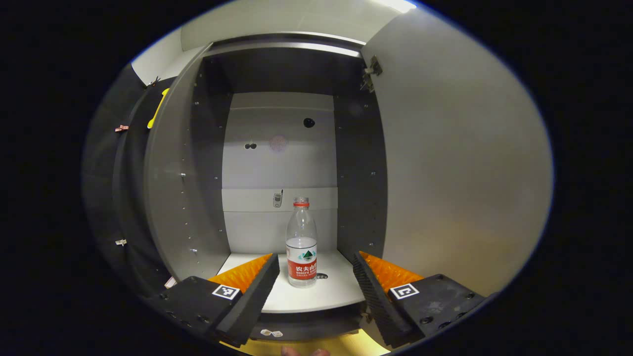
Quick one: the spot at [339, 247] or the bottle @ [301, 242], which is farther out from the camera?
The spot at [339, 247] is farther.
Quick one: the cabinet @ [198, 163] or the spot at [274, 230], which is farther out from the camera?
The spot at [274, 230] is farther.
Quick one: the spot at [390, 82] or the spot at [246, 217], which is farther out from the camera?
The spot at [246, 217] is farther.
